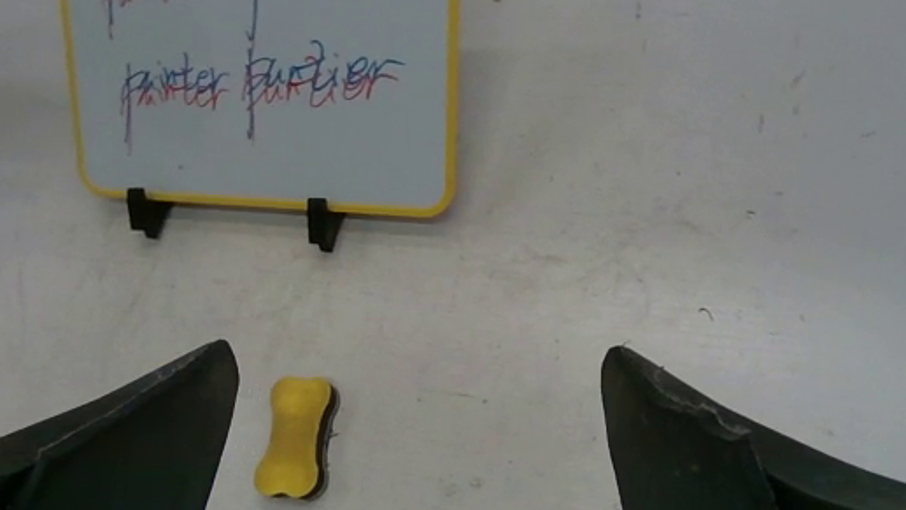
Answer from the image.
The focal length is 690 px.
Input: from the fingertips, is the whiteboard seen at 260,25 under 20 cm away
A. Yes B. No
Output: B.
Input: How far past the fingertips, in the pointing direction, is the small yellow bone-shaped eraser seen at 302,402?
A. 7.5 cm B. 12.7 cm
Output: B.
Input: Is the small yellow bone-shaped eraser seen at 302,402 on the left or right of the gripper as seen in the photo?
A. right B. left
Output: B.
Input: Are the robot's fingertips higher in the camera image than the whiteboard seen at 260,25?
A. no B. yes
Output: A.
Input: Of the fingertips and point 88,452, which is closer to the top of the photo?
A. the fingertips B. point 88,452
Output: A.
